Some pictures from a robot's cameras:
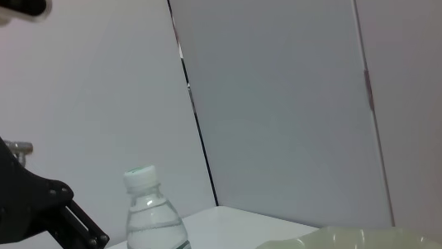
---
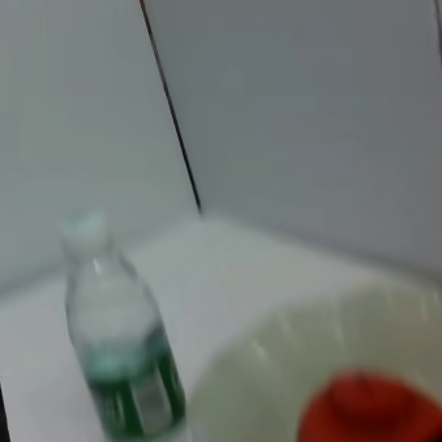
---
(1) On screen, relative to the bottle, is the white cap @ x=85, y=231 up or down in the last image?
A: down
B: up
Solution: B
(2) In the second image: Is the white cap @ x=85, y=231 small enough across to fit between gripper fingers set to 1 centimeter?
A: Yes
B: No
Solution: B
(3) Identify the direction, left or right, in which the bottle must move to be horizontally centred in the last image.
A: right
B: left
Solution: A
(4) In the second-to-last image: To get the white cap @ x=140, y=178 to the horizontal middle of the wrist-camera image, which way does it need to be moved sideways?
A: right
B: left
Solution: A
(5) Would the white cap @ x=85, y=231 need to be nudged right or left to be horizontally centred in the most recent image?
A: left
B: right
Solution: B
